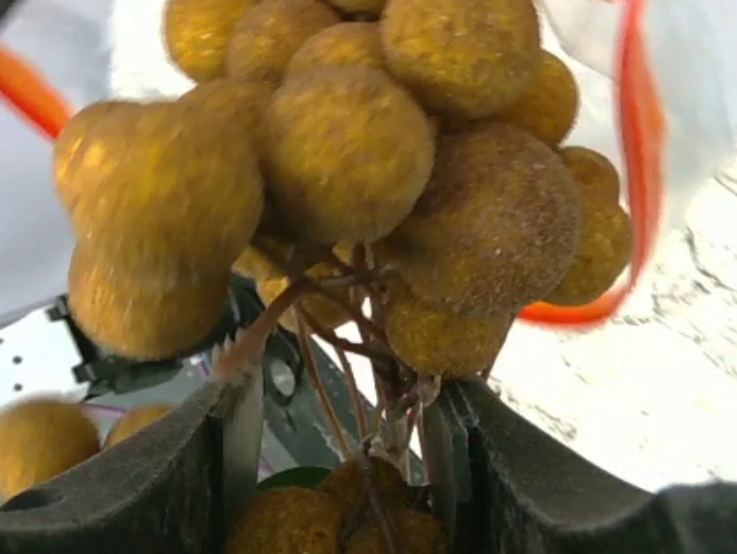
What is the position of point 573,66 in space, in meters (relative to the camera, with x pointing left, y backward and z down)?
(-0.093, -0.312, -0.095)

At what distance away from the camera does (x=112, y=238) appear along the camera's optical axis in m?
0.076

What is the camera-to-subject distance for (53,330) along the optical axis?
18.91 inches

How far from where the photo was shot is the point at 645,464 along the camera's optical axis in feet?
1.118

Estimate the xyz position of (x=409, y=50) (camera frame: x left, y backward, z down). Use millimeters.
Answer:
(-5, -89, -29)

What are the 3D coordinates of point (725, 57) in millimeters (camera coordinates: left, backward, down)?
(-137, -263, -84)

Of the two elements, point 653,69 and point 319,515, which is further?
point 653,69

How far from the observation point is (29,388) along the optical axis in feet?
1.513

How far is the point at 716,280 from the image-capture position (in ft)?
0.952

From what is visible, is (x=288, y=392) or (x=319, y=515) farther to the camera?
(x=288, y=392)

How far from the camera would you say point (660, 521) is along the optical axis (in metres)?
0.037

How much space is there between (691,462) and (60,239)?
72.9 cm

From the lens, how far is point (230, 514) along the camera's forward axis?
104 mm

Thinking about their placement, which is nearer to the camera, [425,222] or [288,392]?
[425,222]

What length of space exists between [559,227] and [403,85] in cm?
2.8

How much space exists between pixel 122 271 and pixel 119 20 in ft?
2.040

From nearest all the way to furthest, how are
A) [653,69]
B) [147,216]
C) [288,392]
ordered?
1. [147,216]
2. [653,69]
3. [288,392]

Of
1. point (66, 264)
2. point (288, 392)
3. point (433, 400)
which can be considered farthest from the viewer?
point (66, 264)

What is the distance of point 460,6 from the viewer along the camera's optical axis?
0.087 m

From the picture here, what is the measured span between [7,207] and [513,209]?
0.776m

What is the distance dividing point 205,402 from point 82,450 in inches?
1.81

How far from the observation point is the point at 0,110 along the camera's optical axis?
669 millimetres
